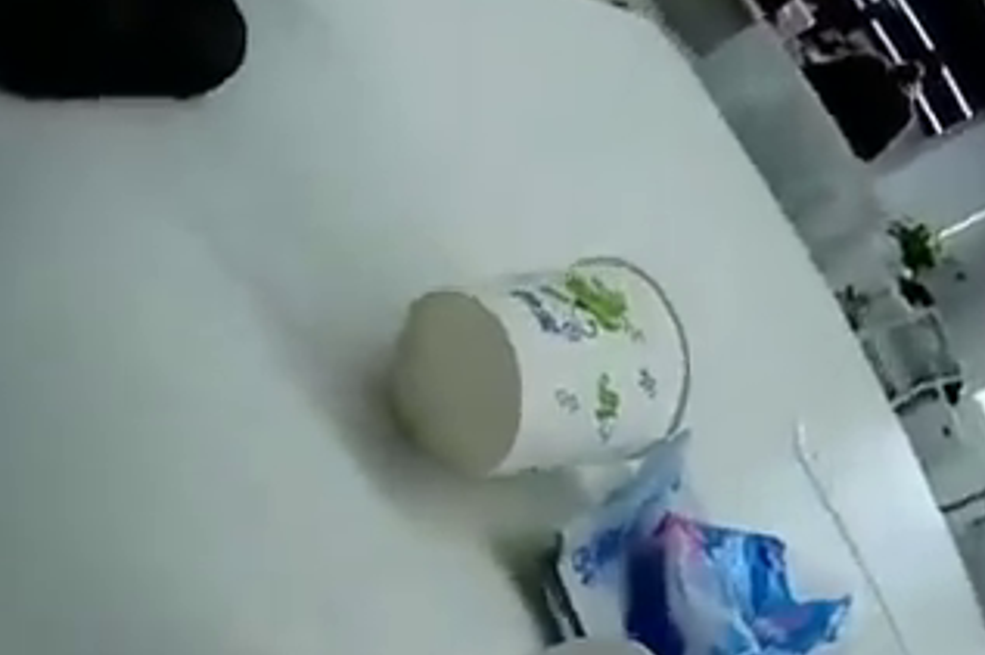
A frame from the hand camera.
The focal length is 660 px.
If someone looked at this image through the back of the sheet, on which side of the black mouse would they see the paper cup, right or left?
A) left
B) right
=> A
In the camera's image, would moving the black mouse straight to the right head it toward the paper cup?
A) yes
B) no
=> A
